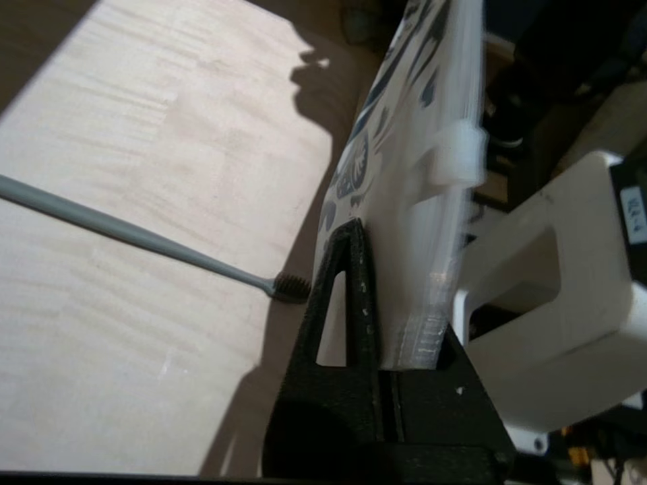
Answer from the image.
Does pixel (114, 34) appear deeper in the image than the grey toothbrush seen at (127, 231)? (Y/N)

Y

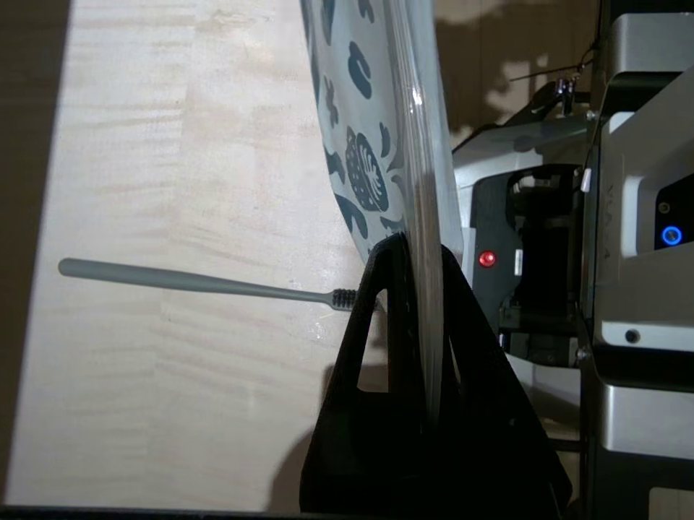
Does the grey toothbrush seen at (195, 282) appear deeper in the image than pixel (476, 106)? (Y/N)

N

